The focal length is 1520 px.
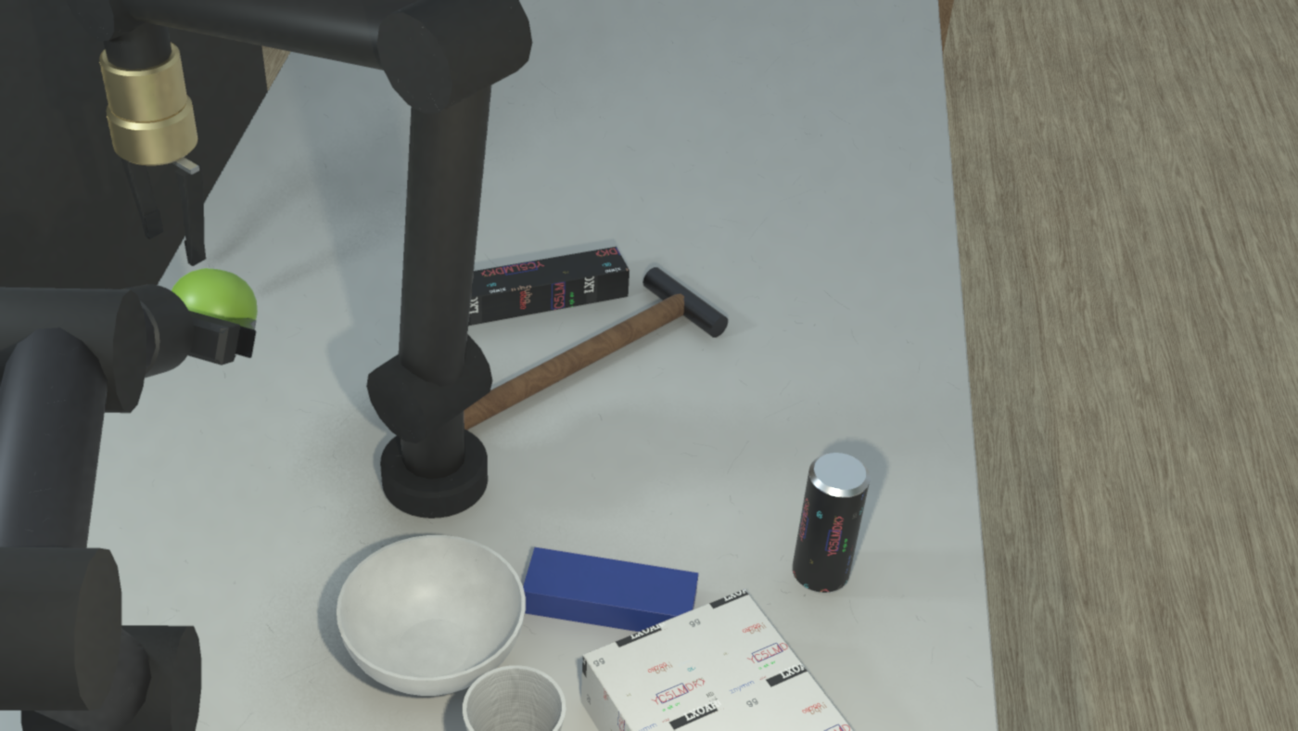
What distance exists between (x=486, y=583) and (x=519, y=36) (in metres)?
0.486

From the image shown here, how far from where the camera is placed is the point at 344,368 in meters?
1.572

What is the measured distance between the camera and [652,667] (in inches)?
48.21

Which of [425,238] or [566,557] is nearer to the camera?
[425,238]

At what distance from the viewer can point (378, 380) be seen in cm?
134.5

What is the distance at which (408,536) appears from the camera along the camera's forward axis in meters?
1.402

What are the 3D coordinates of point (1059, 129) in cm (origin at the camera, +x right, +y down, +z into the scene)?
(90.7, -52.2, 335.2)

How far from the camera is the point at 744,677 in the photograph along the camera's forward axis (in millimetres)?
1222

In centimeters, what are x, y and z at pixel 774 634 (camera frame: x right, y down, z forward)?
(10.4, 22.3, 125.7)

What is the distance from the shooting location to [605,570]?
1345mm

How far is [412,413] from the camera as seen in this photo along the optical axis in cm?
133.4

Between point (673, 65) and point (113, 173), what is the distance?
75.0cm

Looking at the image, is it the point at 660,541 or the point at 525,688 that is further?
the point at 660,541

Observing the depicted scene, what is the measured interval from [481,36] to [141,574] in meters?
0.601

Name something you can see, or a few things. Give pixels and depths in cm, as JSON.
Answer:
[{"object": "can", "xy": [830, 521], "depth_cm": 131.2}, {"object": "box", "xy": [548, 285], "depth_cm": 163.5}]

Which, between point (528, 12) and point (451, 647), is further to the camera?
point (528, 12)

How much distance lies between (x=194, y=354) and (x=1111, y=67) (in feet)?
9.306

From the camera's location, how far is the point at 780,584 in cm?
138.3
